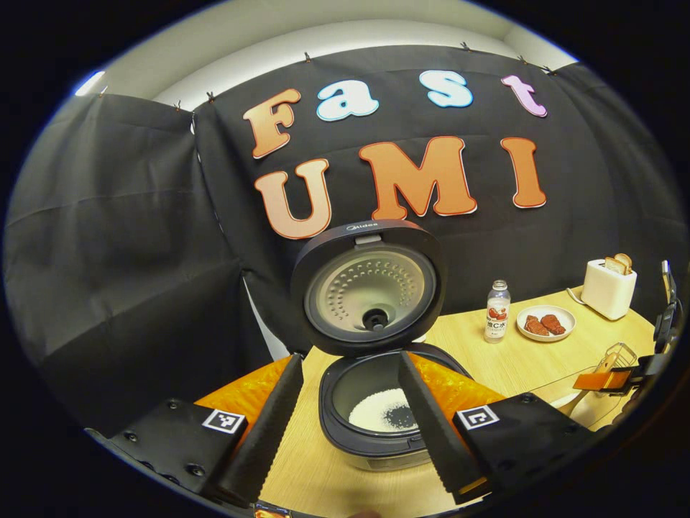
**Question:** Distance of the spot at pixel (x=410, y=206) from camera < 100cm? Return JSON.
**Answer:** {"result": true}

**Question:** depth of the rice cooker at (x=379, y=432)
Measure in centimeters. Roughly is fine. Return JSON.
**Answer:** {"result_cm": 20}

**Question:** I'd like the distance from the camera to the spot at pixel (x=320, y=324). Measure in centimeters. Roughly is fine. Return JSON.
**Answer:** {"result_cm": 35}

**Question:** Find the depth of the spot at pixel (x=346, y=402). Measure in centimeters. Roughly is fine. Return JSON.
**Answer:** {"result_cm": 32}

**Question:** I'm checking: the spot at pixel (x=320, y=400) further than 50cm from the camera? Return JSON.
**Answer:** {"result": false}

